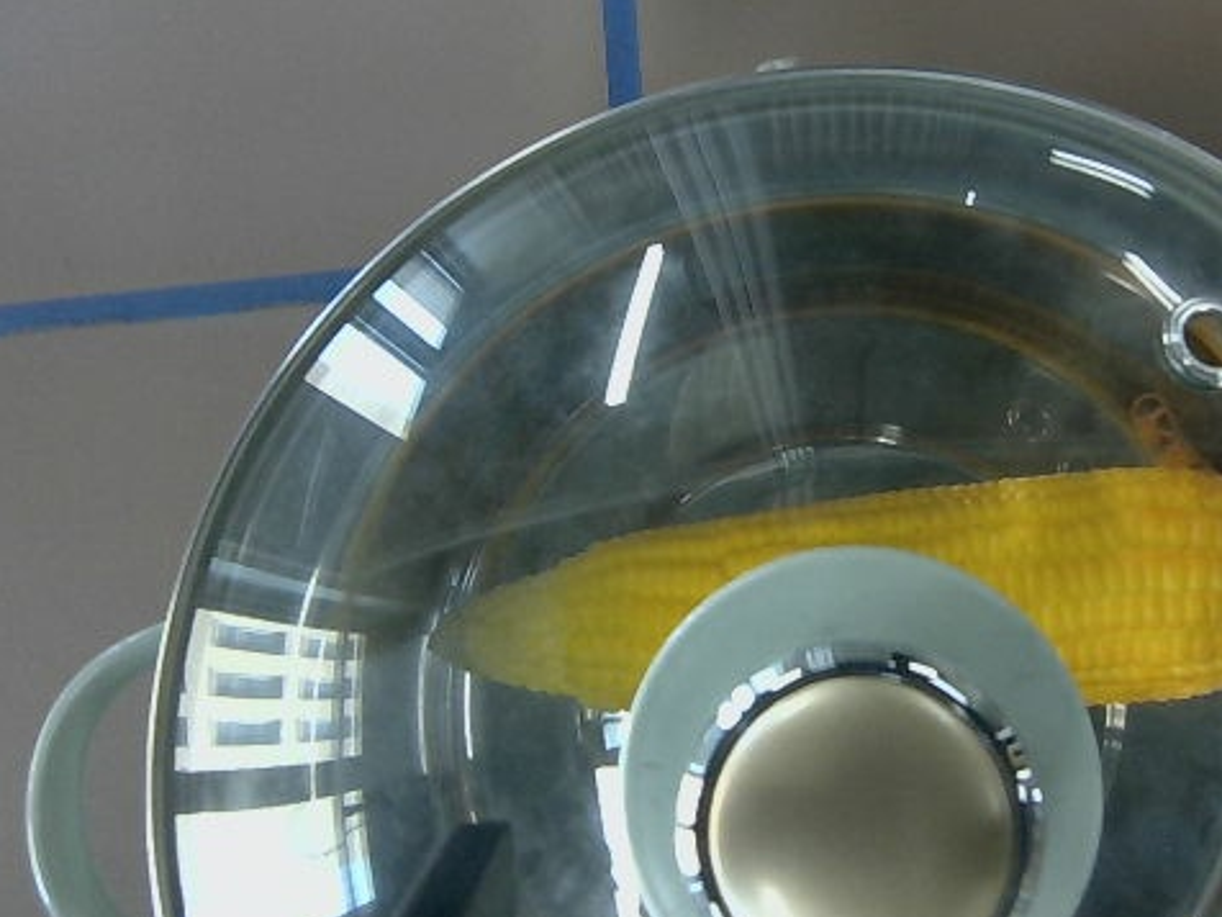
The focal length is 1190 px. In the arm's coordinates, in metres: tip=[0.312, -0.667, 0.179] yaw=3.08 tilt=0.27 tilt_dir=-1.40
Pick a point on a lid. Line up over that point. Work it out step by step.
Lid: pixel (507, 355)
Going straight down, the gripper lands at: (868, 838)
Offset right in the picture ≈ -0.068 m
Offset up in the picture ≈ 0.081 m
Picture right, in the arm's axes = (cos(yaw), sin(yaw)) = (cos(3.08), sin(3.08)) = (-0.998, 0.062)
Picture up, in the arm's axes = (-sin(yaw), cos(yaw)) = (-0.062, -0.998)
Move = offset right · picture right + offset up · picture up = -0.068 · (-0.998, 0.062) + 0.081 · (-0.062, -0.998) = (0.063, -0.085) m
Goal = tip + move = (0.312, -0.667) + (0.063, -0.085) = (0.375, -0.752) m
Distance to move = √(0.063² + (-0.085)²) = 0.106 m
Lined up to begin with (within 0.02 m)? 0.106 ≥ 0.02, so no
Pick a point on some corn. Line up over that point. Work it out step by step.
Corn: pixel (1141, 568)
Going straight down, the gripper lands at: (868, 838)
Offset right in the picture ≈ 0.056 m
Offset up in the picture ≈ 0.038 m
Picture right, in the arm's axes = (cos(yaw), sin(yaw)) = (cos(3.08), sin(3.08)) = (-0.998, 0.062)
Picture up, in the arm's axes = (-sin(yaw), cos(yaw)) = (-0.062, -0.998)
Move = offset right · picture right + offset up · picture up = 0.056 · (-0.998, 0.062) + 0.038 · (-0.062, -0.998) = (-0.058, -0.034) m
Goal = tip + move = (0.312, -0.667) + (-0.058, -0.034) = (0.254, -0.701) m
Distance to move = √((-0.058)² + (-0.034)²) = 0.067 m
Lined up to begin with (within 0.02 m)? 0.067 ≥ 0.02, so no
